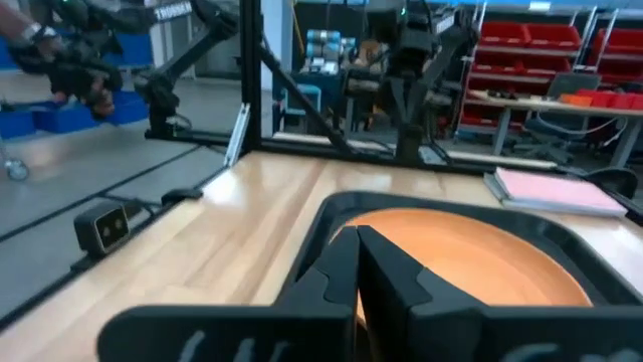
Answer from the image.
From the viewpoint of this photo, pixel (64,338) is 10.4 in away.
Comparing how far pixel (518,249) and pixel (308,194) are from the camera, the farther is pixel (308,194).
The straight-line distance between pixel (10,226) and pixel (395,272) is 113.0 in.
Pixel (424,138) lies at roughly 29.0 in from the camera.
The 3D distance between pixel (424,138) and pixel (481,142) comes to 161.2 in.
The distance from pixel (64,338) to pixel (308,194) is 14.3 in.
